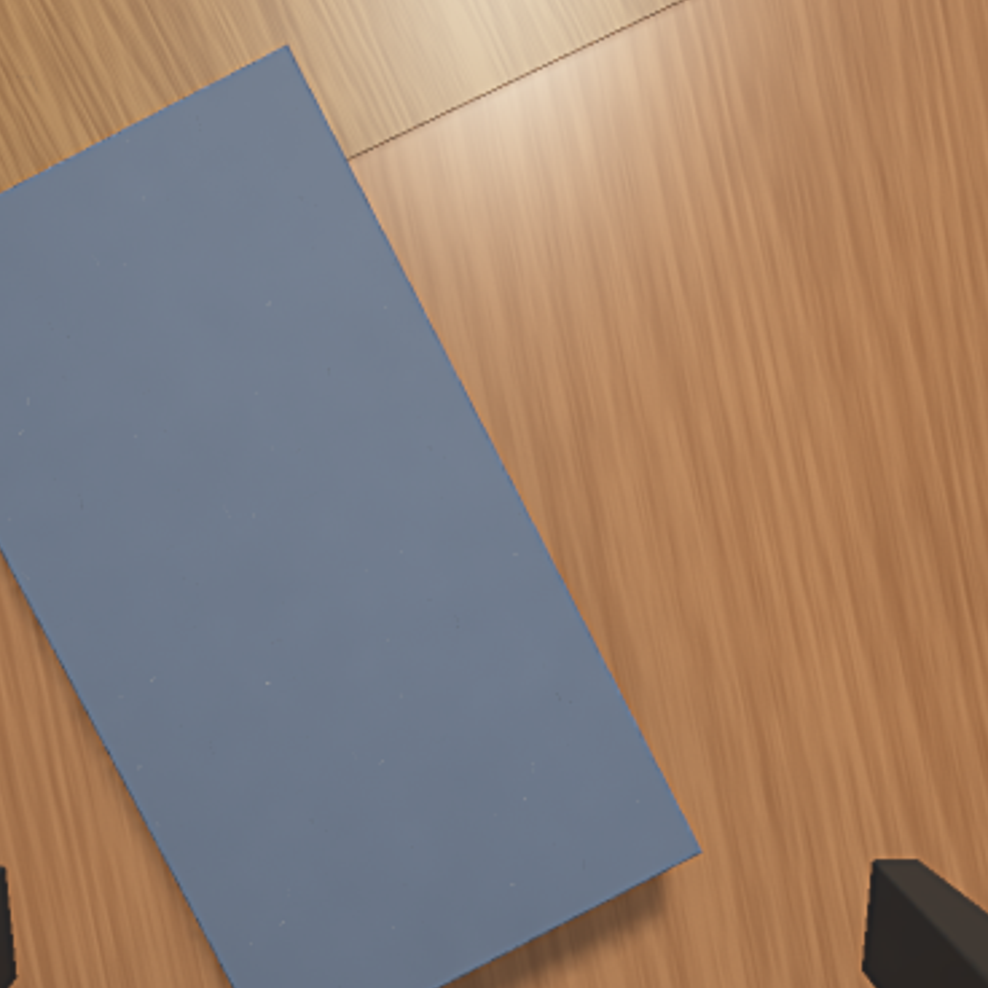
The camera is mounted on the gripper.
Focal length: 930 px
With respect to the gripper tips, the lateral displacement of the box at pixel (277, 557) is 37 mm to the left.
Counting only the direction the gripper points, the box at pixel (277, 557) is ahead of the jaw tips by 108 mm.
